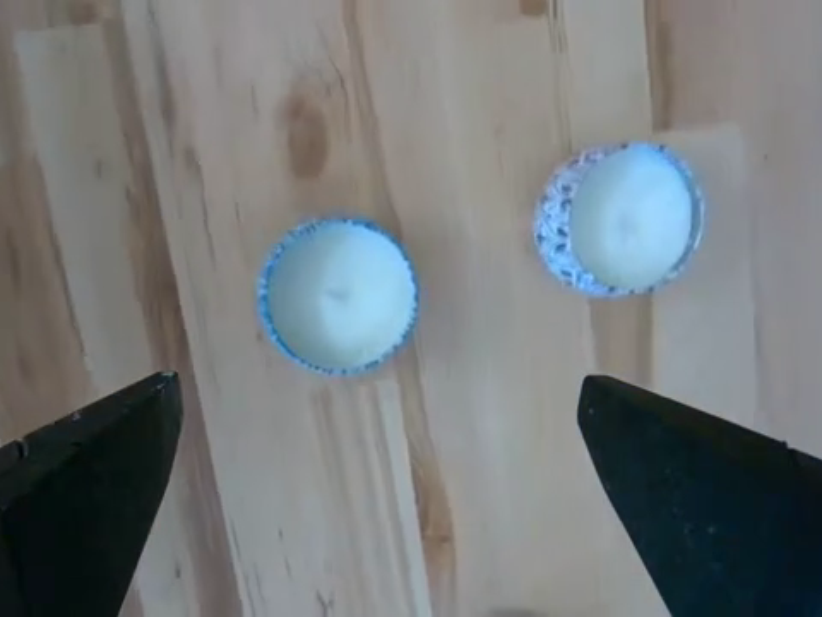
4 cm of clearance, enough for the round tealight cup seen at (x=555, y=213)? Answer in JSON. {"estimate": false}
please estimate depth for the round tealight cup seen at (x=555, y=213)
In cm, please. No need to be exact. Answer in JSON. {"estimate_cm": 22}
